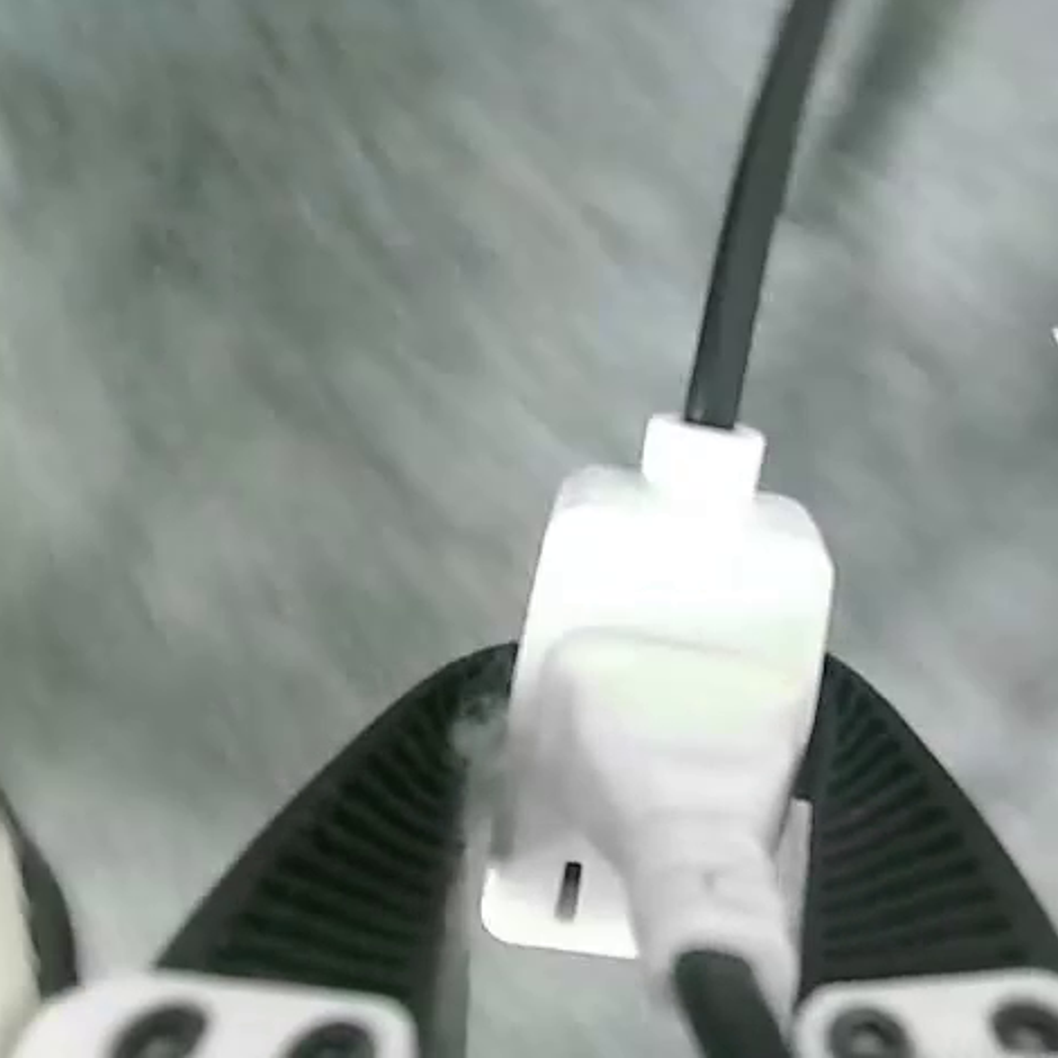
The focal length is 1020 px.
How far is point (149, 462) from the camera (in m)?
0.169
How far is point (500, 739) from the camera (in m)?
0.113
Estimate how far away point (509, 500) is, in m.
0.175
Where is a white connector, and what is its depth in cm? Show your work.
Position in the image: (678, 617)
Edges: (513, 681), (812, 724)
Apparent size = √((812 - 513)² + (724 - 681)²) = 302 px
True size ≈ 3.3 cm
Distance from the camera = focal length · true size / apparent size = 1020 · 3.3 / 302 = 11.1 cm
